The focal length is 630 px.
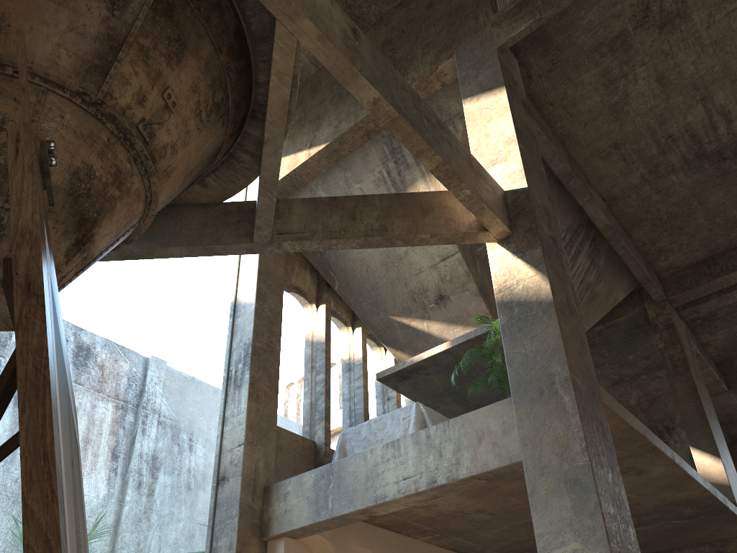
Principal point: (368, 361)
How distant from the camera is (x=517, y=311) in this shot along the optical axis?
21.1ft

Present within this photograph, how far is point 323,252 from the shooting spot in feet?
36.5

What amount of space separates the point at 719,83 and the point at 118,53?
889cm

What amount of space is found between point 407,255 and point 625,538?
6.17m

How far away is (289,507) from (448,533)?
3135 millimetres

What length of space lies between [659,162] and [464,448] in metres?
7.17

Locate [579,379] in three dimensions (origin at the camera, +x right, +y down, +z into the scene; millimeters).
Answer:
(1954, 158, 5872)

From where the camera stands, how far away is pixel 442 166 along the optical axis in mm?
6042

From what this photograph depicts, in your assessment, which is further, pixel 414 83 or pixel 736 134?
pixel 736 134

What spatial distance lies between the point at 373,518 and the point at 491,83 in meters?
6.20

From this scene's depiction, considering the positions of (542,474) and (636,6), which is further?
(636,6)

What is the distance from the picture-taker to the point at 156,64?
4.78m

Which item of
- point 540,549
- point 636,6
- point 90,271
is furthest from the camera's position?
point 90,271

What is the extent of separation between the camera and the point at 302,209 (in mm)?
7112

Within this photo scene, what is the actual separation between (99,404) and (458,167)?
1773 inches

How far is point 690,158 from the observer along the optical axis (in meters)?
10.8

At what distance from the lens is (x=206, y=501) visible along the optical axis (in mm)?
51449

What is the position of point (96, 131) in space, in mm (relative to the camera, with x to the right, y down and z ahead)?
(-1928, -1632, 4477)

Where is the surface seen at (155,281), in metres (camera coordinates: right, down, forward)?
(-8.80, -3.31, 26.09)

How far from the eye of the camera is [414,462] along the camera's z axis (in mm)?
7049

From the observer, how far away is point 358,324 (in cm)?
1184

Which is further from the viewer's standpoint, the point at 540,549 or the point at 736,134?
the point at 736,134

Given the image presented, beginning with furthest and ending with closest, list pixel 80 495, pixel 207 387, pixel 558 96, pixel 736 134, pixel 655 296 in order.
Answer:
pixel 207 387
pixel 655 296
pixel 736 134
pixel 558 96
pixel 80 495
